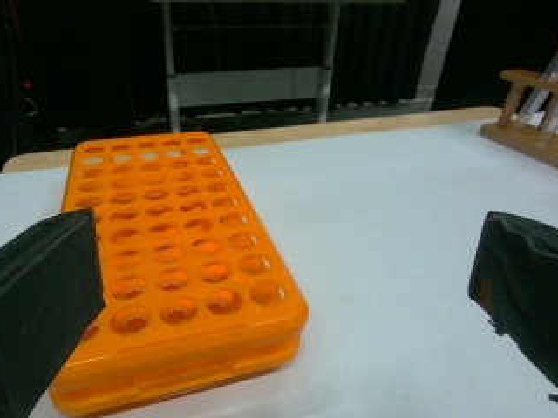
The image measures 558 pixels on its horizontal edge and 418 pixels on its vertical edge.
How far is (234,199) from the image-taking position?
0.876 feet

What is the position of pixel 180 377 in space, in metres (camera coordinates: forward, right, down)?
(0.176, -0.047, 0.080)

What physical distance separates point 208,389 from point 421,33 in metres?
2.772

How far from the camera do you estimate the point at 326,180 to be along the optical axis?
0.399 meters

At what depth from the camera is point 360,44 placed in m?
2.349

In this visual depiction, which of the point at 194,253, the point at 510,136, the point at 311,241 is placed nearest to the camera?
the point at 194,253

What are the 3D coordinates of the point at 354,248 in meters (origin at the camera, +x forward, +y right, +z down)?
(0.306, 0.059, 0.031)

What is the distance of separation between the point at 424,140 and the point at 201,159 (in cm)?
32.8

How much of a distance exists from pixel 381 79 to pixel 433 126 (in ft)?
7.095

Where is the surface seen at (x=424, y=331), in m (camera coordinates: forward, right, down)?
(0.241, 0.089, 0.076)

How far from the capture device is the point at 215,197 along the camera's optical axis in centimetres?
26.5

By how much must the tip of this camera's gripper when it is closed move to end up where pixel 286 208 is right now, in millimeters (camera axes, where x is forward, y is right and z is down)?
(235, 5, -8)

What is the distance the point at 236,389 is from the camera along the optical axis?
0.641ft

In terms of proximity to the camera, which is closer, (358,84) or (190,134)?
(190,134)

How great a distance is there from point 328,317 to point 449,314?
0.262ft

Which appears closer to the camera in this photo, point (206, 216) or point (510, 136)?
point (206, 216)

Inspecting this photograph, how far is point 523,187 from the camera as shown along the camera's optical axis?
1.366 ft

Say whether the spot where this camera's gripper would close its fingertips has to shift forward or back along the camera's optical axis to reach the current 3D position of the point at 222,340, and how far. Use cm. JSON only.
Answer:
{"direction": "forward", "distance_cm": 5.7}

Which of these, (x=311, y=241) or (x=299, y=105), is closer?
(x=311, y=241)

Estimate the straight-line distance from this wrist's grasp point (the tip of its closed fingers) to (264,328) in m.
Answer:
0.081

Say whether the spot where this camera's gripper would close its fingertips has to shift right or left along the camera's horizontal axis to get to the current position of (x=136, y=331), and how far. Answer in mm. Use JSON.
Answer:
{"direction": "left", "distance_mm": 65}

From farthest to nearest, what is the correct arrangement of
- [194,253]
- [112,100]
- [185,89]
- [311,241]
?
[185,89] → [112,100] → [311,241] → [194,253]

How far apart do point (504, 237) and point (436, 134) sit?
0.495m

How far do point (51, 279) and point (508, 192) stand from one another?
43.7cm

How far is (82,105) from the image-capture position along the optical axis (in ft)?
5.450

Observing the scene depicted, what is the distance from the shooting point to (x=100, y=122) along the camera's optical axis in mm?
1665

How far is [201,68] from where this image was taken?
1.884 metres
